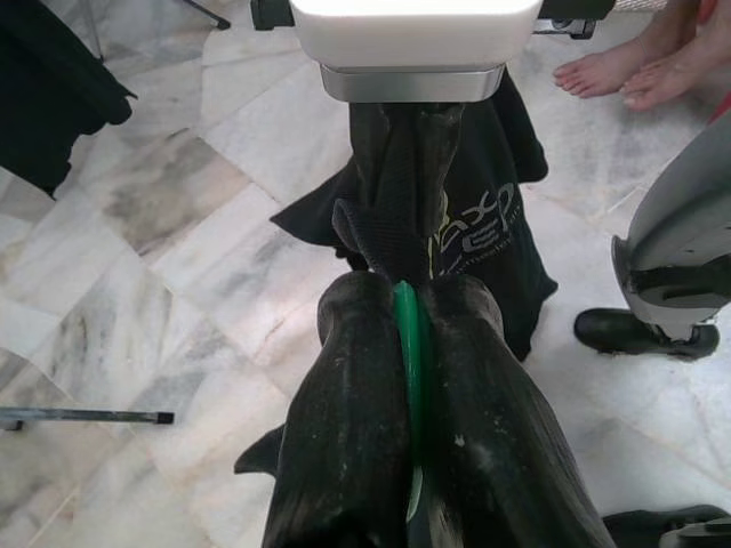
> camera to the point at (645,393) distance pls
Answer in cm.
67.3 centimetres.
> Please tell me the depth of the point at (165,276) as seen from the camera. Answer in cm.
102.4 centimetres.
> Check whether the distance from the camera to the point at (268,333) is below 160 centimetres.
Yes.
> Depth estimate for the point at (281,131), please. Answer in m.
1.078 metres.
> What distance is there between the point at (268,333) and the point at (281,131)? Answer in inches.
19.0 inches.
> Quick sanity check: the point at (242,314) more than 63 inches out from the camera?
No.
